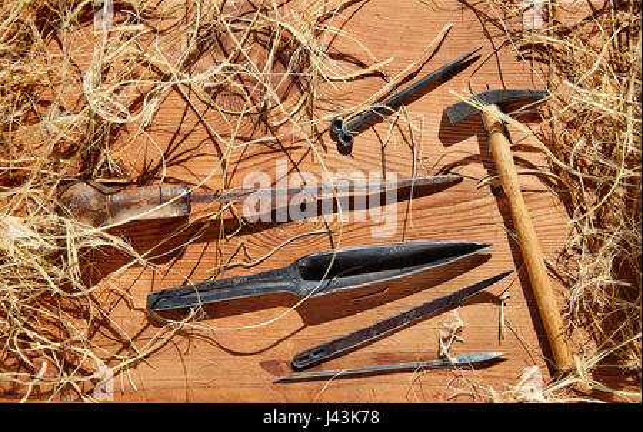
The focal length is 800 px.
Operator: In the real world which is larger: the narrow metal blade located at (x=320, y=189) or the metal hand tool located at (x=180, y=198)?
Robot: metal hand tool
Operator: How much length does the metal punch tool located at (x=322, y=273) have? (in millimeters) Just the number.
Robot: 323
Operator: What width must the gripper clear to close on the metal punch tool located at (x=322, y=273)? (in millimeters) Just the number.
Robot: 38
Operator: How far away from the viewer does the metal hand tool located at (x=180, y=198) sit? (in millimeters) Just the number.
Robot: 728
